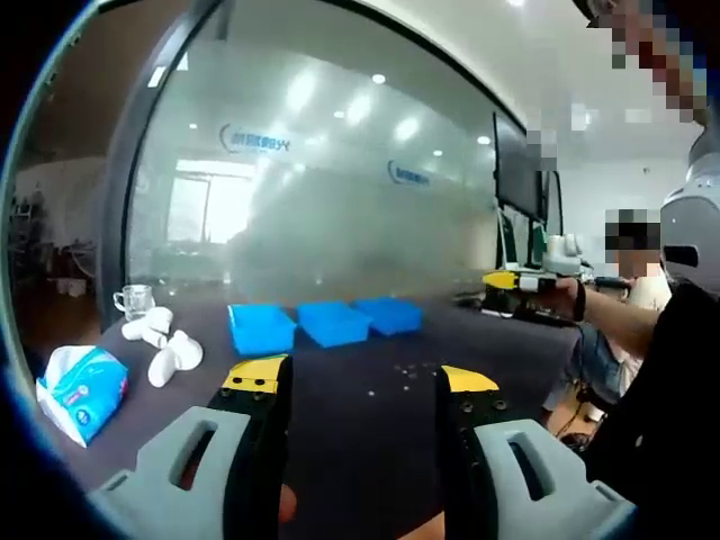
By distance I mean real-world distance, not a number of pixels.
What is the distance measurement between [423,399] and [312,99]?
92.6 cm

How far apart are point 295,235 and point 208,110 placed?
53.0 centimetres

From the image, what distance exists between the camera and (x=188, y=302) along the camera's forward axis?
0.569m

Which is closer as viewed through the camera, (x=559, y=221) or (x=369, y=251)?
(x=369, y=251)

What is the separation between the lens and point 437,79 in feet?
3.495

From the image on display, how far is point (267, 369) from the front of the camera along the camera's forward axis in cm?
8.7

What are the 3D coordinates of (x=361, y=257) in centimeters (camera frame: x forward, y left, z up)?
(88.9, 1.9, 1.1)

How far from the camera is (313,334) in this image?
18.69 inches

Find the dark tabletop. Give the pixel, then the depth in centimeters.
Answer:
(371, 450), 18.4 centimeters

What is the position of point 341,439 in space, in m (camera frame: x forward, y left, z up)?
(0.199, 0.027, -0.189)

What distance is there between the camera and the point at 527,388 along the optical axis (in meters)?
0.270

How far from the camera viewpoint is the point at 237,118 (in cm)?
58.6

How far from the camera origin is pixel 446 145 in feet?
3.646

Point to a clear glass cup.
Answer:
(134, 299)

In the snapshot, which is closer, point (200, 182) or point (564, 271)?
point (564, 271)

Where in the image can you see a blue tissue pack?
(81, 389)

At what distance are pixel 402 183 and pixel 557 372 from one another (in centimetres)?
87.5

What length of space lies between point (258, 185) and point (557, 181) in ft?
13.355

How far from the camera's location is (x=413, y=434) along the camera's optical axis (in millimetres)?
208

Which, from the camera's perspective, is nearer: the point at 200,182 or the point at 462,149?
the point at 200,182
